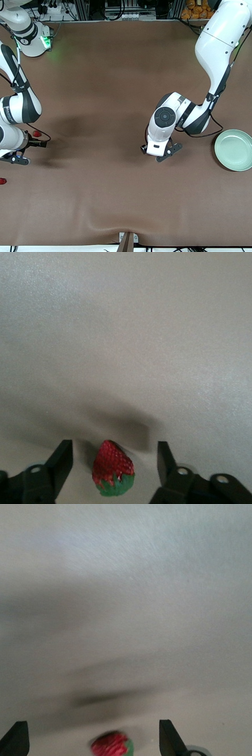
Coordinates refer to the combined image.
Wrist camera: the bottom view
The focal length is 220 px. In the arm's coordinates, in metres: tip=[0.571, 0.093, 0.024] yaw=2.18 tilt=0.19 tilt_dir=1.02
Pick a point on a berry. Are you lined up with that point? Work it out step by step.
Berry: pixel (113, 751)
Spot straight below the gripper: (93, 704)
Gap right in the picture: about 0.014 m
Gap up in the picture: about -0.034 m
Picture right, in the arm's axes = (cos(yaw), sin(yaw)) = (cos(2.18), sin(2.18)) = (-0.572, 0.820)
Picture up, in the arm's axes = (-sin(yaw), cos(yaw)) = (-0.820, -0.572)
Move = gap right * picture right + gap up * picture up = 0.014 * (-0.572, 0.820) + (-0.034) * (-0.820, -0.572) = (0.020, 0.031) m
Goal = tip + move = (0.571, 0.093) + (0.020, 0.031) = (0.591, 0.124) m
Length of the move = sqrt(0.020^2 + 0.031^2) = 0.037 m
Lined up (within 0.02 m)? 0.037 >= 0.02, so no
